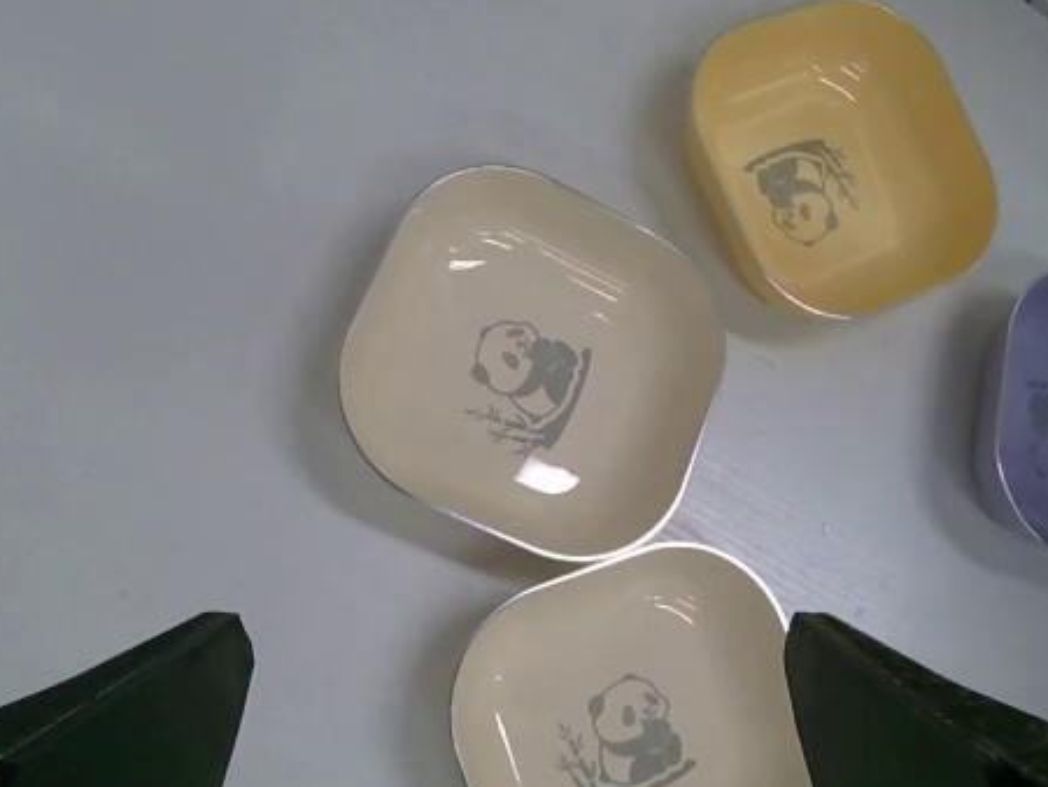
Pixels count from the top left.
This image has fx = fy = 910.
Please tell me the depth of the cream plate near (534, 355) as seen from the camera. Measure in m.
The camera is 0.383 m from the cream plate near (534, 355).
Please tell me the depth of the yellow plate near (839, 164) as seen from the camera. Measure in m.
The camera is 0.439 m from the yellow plate near (839, 164).
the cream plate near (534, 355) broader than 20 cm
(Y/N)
N.
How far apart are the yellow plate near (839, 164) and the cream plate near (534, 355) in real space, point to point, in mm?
About 188 mm, straight-line.
